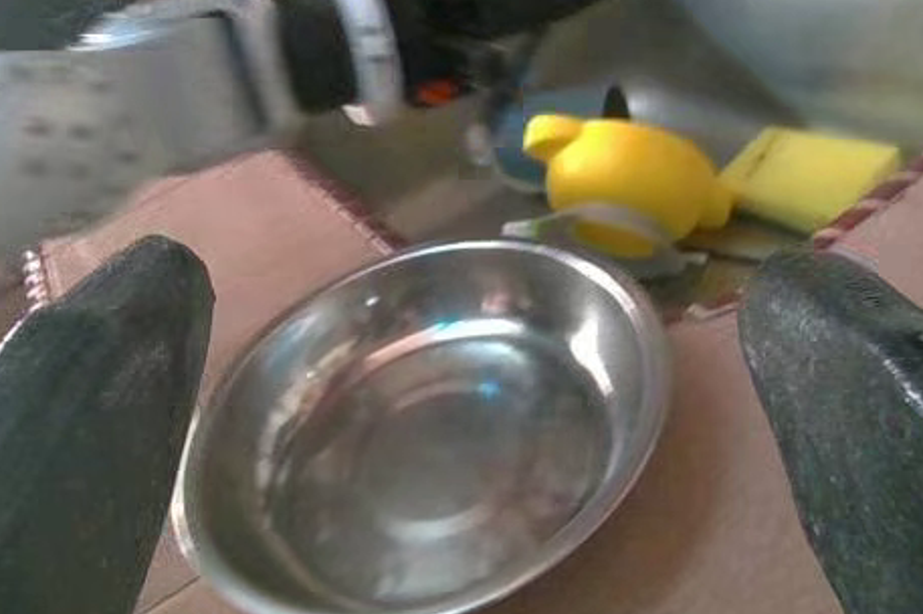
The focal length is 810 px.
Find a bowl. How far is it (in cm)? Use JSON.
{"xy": [429, 445], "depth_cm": 25.3}
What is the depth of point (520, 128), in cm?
59.0
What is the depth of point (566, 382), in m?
0.250
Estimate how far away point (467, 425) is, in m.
0.255
